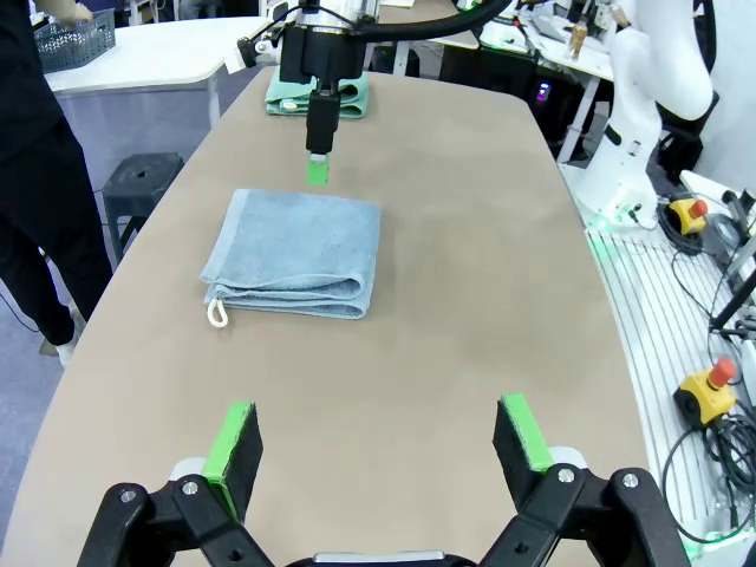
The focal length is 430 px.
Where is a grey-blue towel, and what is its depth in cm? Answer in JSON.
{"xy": [297, 252], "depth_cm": 48.0}
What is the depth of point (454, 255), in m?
0.51
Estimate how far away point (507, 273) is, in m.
0.50
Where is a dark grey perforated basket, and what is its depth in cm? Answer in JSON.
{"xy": [72, 41], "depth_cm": 85.3}
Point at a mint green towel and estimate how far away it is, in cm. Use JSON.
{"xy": [297, 99], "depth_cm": 70.1}
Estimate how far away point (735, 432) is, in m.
0.48
